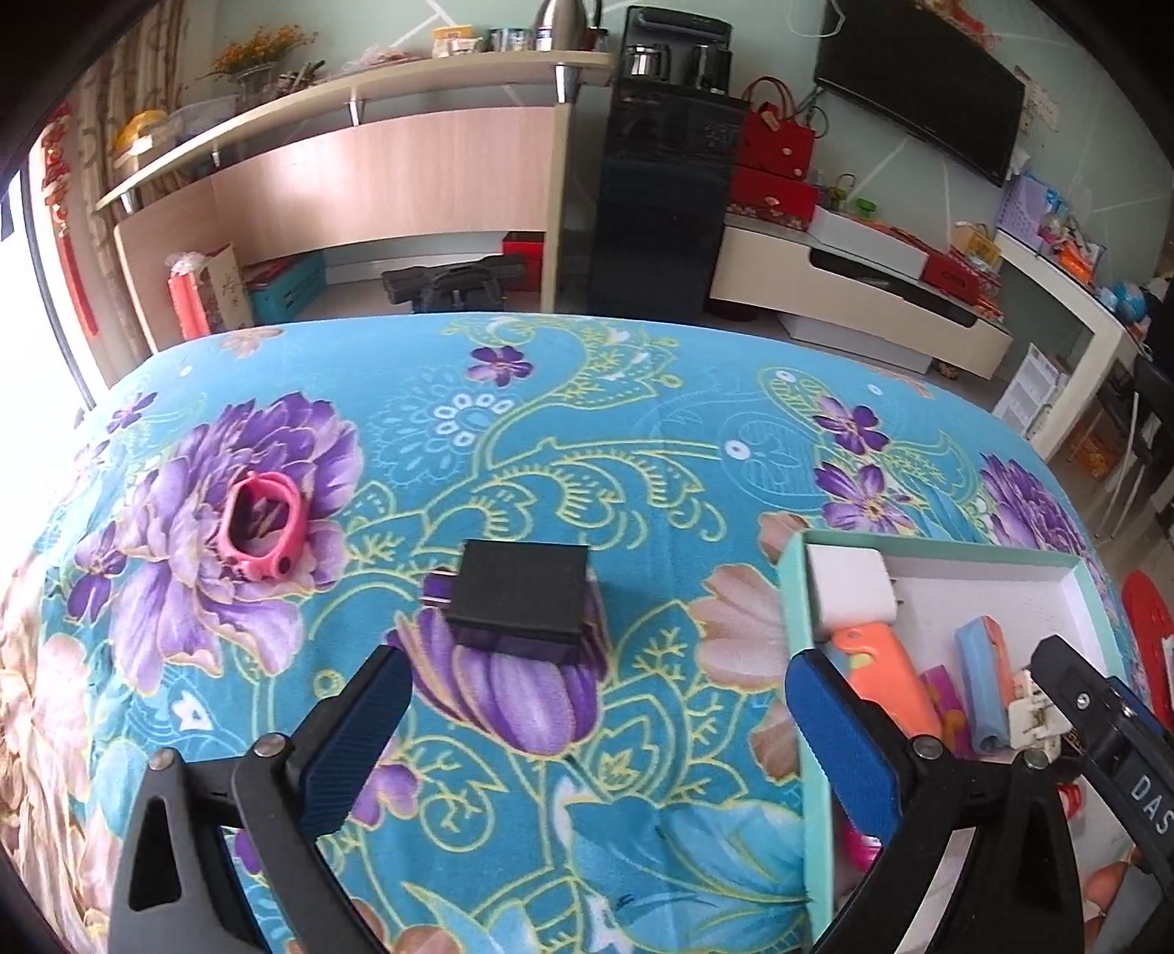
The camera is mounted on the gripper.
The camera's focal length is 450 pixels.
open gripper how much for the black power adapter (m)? My estimate is 0.044 metres.
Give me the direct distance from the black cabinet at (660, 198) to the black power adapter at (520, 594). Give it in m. Roughly 1.109 metres in a straight line.
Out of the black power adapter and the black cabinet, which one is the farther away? The black cabinet is deeper.
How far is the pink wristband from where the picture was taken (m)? Roughly 0.188 metres from the viewpoint.
